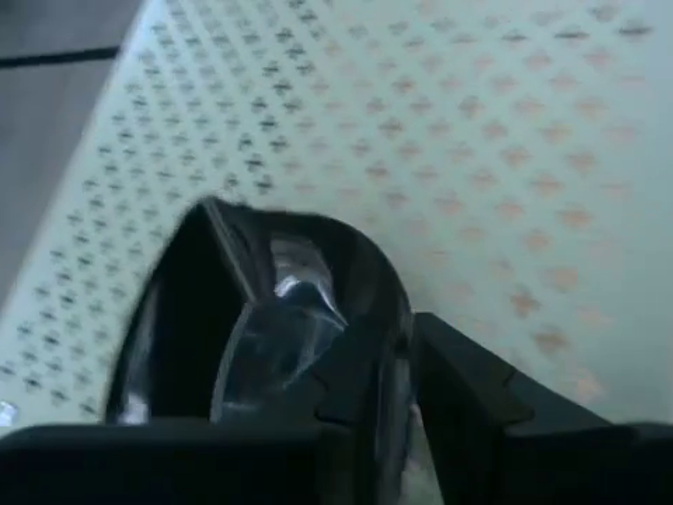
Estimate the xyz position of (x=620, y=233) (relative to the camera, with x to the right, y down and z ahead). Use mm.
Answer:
(155, -10, 240)

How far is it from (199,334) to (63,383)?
63 millimetres

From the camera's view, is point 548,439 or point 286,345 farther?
point 286,345

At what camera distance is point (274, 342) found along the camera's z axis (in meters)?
0.139

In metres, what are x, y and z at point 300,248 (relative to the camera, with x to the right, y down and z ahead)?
(-0.011, -0.001, 0.145)

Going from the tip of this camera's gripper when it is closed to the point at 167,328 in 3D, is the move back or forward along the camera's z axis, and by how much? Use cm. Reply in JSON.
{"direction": "forward", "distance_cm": 4.7}

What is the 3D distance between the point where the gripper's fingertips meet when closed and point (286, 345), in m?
0.041

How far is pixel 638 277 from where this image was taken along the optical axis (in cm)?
23.1

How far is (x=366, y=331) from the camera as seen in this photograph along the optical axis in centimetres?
9.3

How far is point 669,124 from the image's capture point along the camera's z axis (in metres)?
0.248

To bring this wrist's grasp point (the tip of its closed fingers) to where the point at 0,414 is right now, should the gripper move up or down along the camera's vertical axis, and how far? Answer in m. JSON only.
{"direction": "down", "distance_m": 0.043}

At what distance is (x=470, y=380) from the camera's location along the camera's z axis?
0.228ft

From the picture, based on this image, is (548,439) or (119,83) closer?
(548,439)

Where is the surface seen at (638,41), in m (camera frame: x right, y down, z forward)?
(0.187, -0.131, 0.272)

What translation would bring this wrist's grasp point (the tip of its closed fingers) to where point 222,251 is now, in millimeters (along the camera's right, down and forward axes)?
(-53, -20, 47)

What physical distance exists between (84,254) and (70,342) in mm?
36

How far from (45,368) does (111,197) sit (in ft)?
0.235

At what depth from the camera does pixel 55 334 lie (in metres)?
0.182

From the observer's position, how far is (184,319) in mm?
155

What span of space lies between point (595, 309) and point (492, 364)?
7.62 inches

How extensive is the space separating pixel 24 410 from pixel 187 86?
0.451 feet

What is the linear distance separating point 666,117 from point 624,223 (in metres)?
0.070

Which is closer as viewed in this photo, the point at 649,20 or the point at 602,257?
the point at 602,257

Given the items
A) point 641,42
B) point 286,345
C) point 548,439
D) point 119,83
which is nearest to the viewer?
point 548,439

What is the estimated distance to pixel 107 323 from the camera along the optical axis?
0.564 feet

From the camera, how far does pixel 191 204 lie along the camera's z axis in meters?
0.162

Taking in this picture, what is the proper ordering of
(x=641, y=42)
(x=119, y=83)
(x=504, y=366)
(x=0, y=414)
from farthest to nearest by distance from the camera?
(x=641, y=42), (x=119, y=83), (x=0, y=414), (x=504, y=366)
